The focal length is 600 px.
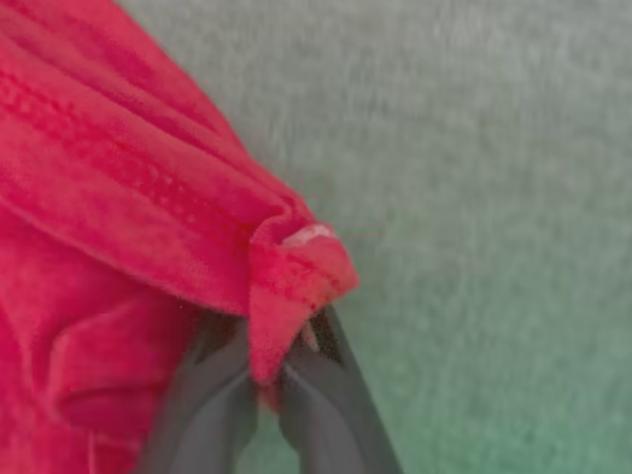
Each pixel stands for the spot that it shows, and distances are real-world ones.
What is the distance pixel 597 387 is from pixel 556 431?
0.033ft

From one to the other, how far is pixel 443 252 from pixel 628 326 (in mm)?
34

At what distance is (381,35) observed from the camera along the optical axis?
0.10 meters

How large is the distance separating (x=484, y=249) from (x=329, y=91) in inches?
1.48

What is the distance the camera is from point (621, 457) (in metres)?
0.11

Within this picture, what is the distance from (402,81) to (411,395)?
5.3 cm

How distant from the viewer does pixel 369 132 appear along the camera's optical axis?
4.07 inches

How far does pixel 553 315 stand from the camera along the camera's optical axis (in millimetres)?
108

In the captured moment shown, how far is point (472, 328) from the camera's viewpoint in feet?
0.35

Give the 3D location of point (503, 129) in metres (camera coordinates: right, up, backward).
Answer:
(0.032, 0.019, -0.106)

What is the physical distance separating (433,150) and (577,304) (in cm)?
3.6

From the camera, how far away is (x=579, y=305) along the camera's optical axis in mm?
108

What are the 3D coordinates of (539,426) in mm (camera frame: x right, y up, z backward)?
(37, -31, -108)

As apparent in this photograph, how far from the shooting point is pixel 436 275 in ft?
0.35

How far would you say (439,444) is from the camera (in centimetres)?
10.7

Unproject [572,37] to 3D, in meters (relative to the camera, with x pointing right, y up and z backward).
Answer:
(0.045, 0.035, -0.107)

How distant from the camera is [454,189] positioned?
10.5 centimetres

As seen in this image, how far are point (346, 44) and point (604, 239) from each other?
55 mm
